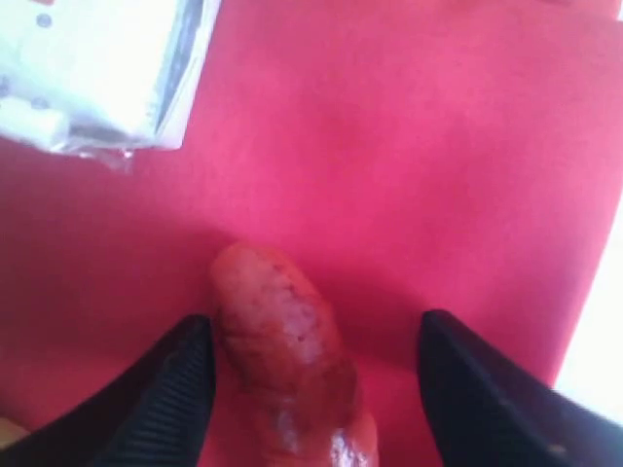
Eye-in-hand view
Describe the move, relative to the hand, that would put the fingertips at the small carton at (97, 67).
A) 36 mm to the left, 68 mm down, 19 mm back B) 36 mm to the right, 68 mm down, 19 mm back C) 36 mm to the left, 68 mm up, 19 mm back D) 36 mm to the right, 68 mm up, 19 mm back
C) 36 mm to the left, 68 mm up, 19 mm back
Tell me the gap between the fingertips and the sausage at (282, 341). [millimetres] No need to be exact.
17 mm.
